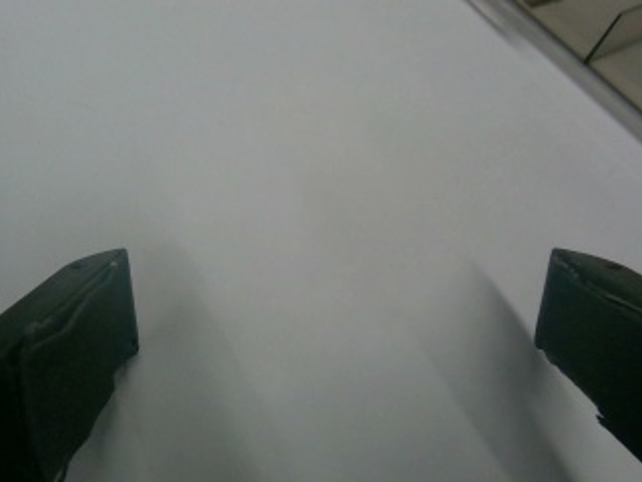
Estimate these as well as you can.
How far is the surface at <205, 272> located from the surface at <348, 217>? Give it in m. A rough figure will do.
Roughly 0.04 m in a straight line.
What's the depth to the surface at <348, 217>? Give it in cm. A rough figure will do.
About 12 cm.
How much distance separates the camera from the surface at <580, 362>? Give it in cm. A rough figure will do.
About 8 cm.
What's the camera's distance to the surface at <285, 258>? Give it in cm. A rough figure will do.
That's 11 cm.
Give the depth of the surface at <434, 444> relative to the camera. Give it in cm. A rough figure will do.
I'd say 10 cm.
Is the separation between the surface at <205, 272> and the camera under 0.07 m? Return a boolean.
false
